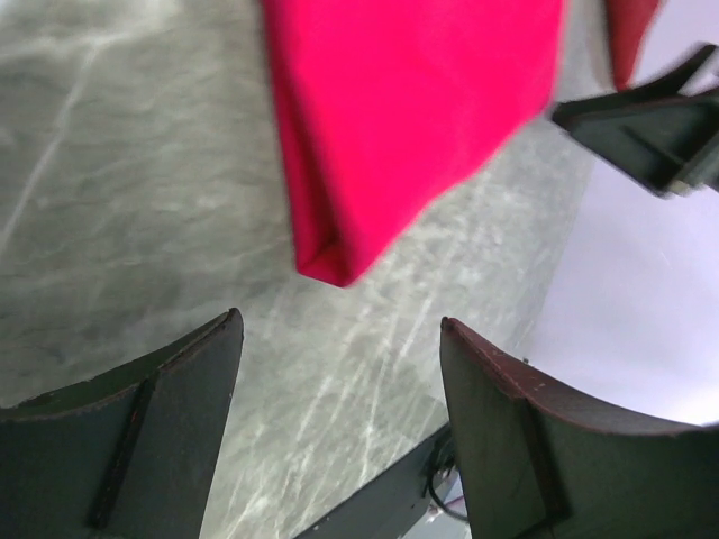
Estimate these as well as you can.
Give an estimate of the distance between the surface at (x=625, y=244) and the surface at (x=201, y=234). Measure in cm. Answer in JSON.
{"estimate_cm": 71.2}
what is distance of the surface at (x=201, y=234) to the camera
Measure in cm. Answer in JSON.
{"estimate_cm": 15.0}
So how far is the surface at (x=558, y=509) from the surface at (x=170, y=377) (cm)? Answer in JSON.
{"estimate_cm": 7.7}
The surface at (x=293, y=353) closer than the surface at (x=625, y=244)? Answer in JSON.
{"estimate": true}
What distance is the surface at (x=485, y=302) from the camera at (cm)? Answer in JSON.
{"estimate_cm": 45.0}
